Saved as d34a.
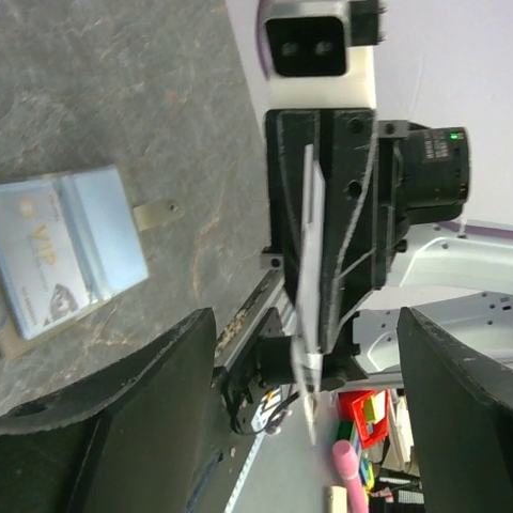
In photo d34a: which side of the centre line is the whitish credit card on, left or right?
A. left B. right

A

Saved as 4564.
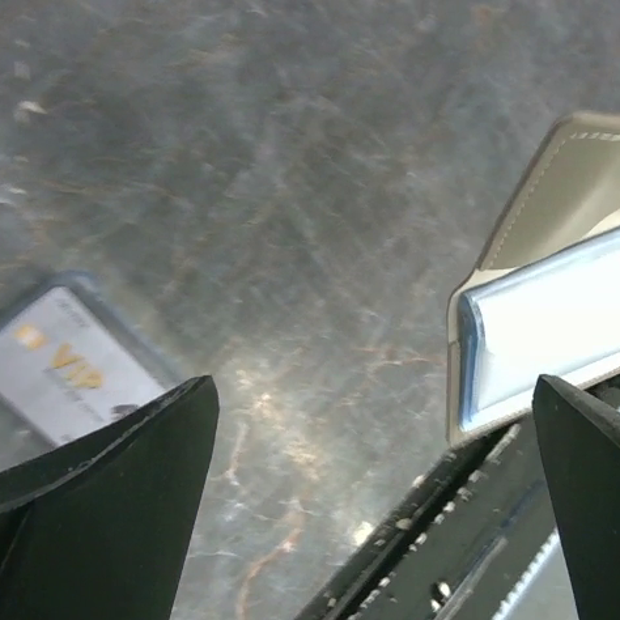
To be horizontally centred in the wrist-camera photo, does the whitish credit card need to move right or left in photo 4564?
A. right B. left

A

